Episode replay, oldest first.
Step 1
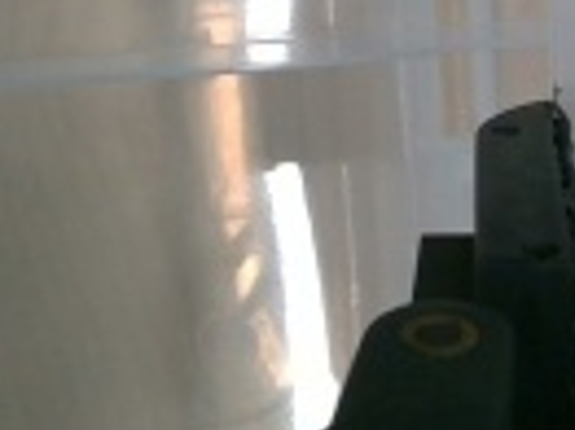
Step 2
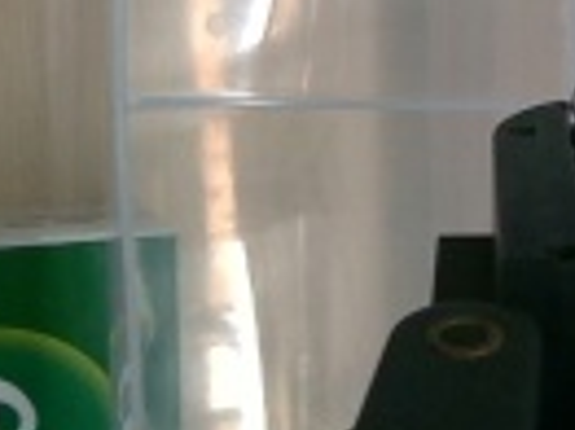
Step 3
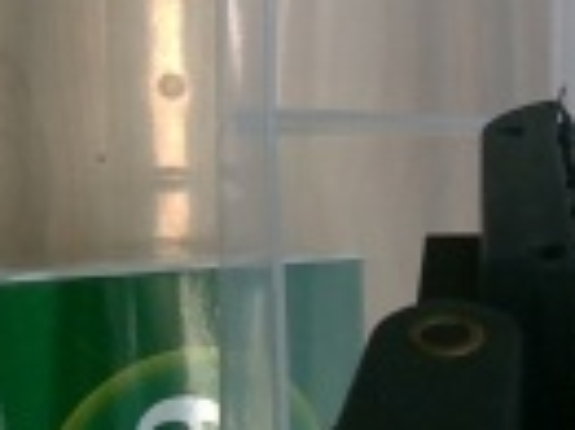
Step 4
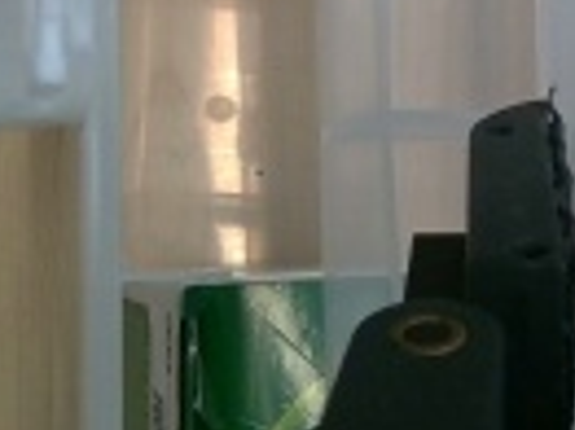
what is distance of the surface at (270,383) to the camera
7.1 in
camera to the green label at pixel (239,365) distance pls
7.1 in
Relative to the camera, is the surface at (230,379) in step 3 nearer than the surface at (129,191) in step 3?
yes
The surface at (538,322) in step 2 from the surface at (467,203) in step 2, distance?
9.0 in
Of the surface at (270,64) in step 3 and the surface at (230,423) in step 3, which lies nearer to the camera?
the surface at (230,423) in step 3
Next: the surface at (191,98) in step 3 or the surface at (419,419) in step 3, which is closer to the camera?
the surface at (419,419) in step 3
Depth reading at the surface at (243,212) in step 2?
11.3 in
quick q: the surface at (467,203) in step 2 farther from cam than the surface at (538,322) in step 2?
yes
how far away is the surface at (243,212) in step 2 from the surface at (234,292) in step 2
0.9 in
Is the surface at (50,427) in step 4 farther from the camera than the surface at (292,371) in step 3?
yes
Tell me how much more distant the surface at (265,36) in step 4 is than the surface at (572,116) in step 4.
6.0 in
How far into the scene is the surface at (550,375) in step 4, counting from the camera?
3.1 in
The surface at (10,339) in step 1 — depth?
10.7 in
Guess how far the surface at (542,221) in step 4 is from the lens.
3.3 in
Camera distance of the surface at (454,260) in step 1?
3.6 in
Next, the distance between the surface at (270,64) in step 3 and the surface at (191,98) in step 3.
1.0 in
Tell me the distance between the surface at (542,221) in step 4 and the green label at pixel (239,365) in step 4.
4.1 in
